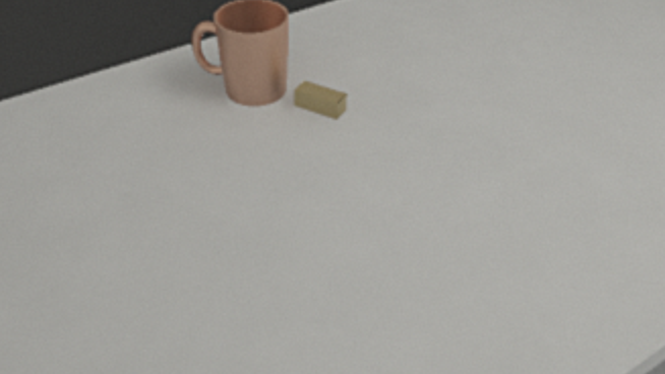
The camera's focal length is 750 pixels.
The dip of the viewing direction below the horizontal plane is 41°.
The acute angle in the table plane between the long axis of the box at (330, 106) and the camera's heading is 62°.
